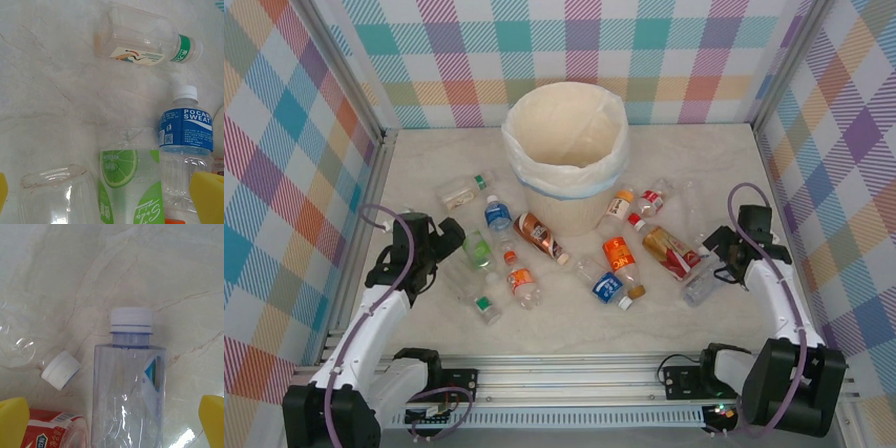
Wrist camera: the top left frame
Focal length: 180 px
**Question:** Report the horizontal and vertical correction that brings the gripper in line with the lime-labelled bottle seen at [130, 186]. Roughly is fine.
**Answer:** right: 30 millimetres, down: 65 millimetres

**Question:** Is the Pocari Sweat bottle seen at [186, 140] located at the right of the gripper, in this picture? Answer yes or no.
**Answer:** yes

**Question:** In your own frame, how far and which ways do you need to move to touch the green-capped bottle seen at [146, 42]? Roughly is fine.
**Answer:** right: 62 millimetres, up: 51 millimetres, forward: 178 millimetres

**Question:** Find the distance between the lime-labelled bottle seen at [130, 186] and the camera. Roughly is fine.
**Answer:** approx. 171 millimetres

